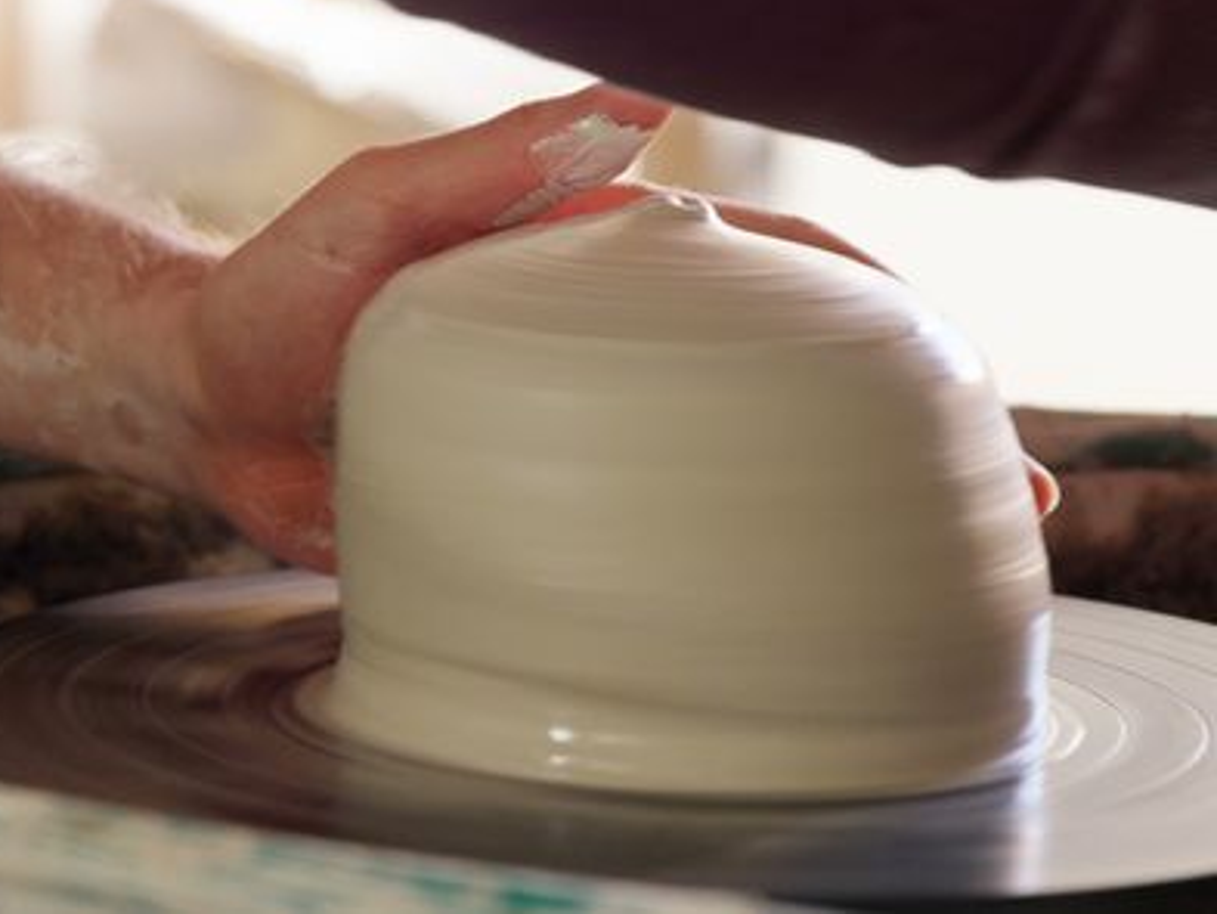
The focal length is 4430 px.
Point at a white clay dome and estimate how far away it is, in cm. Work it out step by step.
Position in the image: (679, 522)
Endpoints: (339, 435), (1045, 608)
Size in pixels = √((1045 - 339)² + (608 - 435)²) = 727 px
True size ≈ 16.0 cm
Distance = focal length · true size / size in pixels = 4430 · 16.0 / 727 = 97.5 cm
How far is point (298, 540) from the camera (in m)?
1.154
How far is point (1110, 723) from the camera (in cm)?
104.1
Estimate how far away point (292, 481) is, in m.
1.151
